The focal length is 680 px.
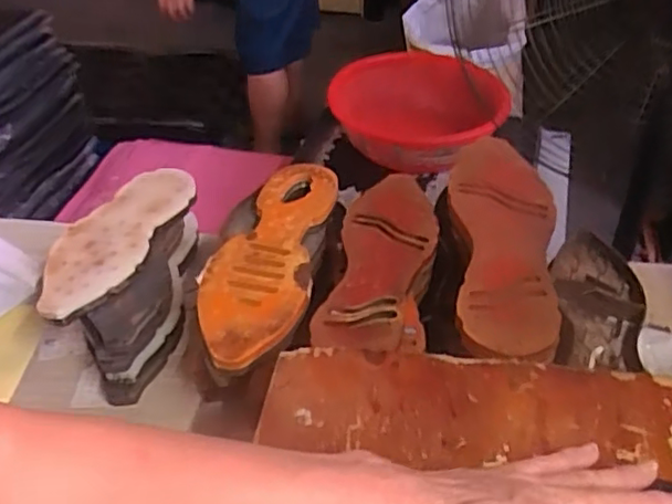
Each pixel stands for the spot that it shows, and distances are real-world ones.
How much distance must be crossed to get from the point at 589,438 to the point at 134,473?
0.283 meters

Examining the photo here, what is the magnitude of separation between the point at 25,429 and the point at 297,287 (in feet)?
1.112

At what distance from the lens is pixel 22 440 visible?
0.320m

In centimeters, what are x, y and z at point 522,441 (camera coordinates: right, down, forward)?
(12.3, 12.5, 44.4)

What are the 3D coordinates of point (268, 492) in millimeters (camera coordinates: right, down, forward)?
(-34, 121, 347)

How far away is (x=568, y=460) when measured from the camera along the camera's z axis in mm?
416

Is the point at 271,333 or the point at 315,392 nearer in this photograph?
the point at 315,392

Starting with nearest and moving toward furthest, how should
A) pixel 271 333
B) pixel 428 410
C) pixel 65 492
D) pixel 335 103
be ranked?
pixel 65 492 → pixel 428 410 → pixel 271 333 → pixel 335 103

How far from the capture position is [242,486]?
0.347 m

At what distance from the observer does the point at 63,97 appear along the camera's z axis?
5.962 feet

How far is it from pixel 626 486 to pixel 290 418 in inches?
8.57

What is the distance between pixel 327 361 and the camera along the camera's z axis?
0.504 meters

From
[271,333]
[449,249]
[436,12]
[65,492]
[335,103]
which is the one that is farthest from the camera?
[436,12]

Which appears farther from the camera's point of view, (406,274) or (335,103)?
(335,103)

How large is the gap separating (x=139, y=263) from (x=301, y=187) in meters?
0.195

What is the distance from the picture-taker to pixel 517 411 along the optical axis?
18.12 inches

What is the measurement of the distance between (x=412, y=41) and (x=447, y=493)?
1.732 metres

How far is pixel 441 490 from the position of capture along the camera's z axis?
14.15 inches

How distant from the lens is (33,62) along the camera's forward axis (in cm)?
177.1

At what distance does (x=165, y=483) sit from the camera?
1.102 feet

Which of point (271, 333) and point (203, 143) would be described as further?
point (203, 143)

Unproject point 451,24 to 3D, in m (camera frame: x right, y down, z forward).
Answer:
(0.341, -0.669, 2.000)

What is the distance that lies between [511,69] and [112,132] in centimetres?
122.7
